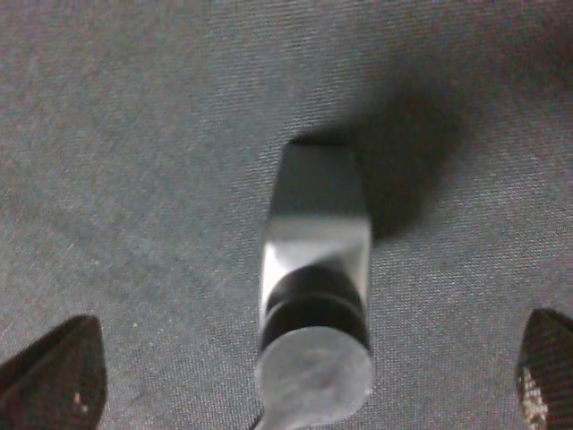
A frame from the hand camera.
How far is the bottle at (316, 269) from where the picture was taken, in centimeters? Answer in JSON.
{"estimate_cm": 16.6}
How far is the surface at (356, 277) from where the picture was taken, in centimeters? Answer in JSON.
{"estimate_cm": 16.9}
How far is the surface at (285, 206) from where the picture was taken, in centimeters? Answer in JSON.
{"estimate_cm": 17.7}
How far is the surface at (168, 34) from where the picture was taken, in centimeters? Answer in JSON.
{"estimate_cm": 24.3}
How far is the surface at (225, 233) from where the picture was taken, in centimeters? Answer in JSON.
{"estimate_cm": 27.9}
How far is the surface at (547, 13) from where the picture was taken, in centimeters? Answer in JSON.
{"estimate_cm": 23.3}
